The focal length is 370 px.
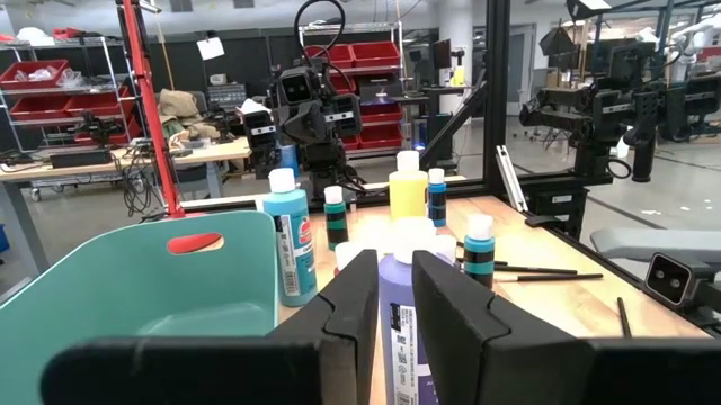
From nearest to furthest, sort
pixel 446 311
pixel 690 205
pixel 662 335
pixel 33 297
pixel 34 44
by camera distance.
pixel 446 311 < pixel 33 297 < pixel 662 335 < pixel 690 205 < pixel 34 44

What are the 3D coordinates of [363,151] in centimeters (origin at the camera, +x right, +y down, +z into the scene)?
(-0.2, -67.3, 449.9)

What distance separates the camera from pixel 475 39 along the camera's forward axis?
447.2 cm

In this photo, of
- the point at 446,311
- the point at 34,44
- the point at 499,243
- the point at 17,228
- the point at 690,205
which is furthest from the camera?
the point at 34,44

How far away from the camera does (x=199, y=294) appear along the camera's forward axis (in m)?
0.422

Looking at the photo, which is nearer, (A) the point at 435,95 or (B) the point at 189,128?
(B) the point at 189,128

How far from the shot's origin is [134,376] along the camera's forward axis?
3.5cm

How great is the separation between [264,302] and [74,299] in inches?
7.00

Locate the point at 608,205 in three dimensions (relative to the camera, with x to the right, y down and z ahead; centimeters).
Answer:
(198.5, -0.5, 292.5)

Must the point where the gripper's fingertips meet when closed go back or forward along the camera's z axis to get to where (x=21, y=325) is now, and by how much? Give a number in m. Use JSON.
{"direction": "forward", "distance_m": 0.154}

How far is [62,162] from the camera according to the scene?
74.03 inches

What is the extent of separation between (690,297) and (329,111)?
1.634 ft

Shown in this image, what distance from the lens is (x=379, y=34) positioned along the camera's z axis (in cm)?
439.2

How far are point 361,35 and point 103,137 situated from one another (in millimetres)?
3094

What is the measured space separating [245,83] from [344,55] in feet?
4.173

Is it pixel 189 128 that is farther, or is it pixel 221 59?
pixel 221 59

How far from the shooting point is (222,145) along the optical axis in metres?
2.274

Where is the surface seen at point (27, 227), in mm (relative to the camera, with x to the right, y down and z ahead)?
(-2183, 142, 2345)

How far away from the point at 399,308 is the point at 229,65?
4841mm

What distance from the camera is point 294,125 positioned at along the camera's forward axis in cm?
52.2

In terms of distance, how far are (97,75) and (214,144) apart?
268.7cm

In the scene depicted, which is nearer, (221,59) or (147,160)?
(147,160)

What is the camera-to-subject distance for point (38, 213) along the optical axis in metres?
3.588

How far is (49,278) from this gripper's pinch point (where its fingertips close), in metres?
0.333

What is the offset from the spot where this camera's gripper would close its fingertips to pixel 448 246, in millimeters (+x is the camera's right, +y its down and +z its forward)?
(72, 20, 240)

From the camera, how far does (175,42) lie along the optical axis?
431.3 centimetres

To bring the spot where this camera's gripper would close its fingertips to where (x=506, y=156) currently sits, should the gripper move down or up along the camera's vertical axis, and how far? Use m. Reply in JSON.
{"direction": "up", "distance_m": 0.120}
